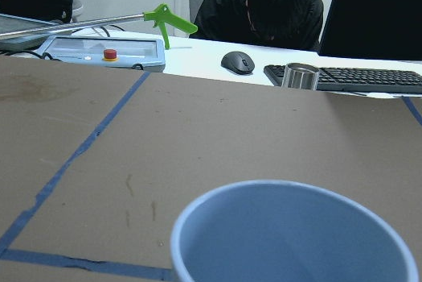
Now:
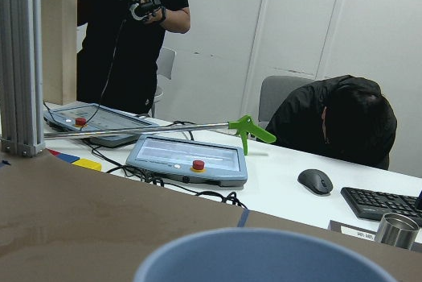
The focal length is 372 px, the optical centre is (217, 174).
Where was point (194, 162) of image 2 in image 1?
[105, 51]
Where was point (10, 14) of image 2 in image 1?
out of view
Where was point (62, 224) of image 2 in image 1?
out of view
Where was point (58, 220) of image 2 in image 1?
out of view
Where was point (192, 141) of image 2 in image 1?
[107, 37]
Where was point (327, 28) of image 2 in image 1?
out of view
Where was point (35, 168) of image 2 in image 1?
out of view
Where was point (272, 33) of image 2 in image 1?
out of view
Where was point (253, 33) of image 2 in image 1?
out of view
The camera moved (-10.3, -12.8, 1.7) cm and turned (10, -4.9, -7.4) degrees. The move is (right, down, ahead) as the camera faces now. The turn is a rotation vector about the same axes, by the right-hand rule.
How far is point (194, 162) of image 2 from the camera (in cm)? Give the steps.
In image 1: (105, 51)
Lens distortion: small
With the camera's turn undone = (105, 51) rotated by (-10, 4.9, 7.4) degrees = (154, 111)
Parallax in y = 111 - 162 = -51 px
Pixels from centre = 111 - 174 = -63 px
Depth = (focal length * move down - pixels from centre * move ahead) / parallax = (372 * (-12.8) - (-63) * 1.7) / (-51) = (-4761.6 - (-107.1)) / (-51) = -4654.5 / (-51) = 91.3 cm
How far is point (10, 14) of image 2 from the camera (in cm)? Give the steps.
In image 1: out of view, so can't triangulate
Estimated depth ~ 58.7 cm
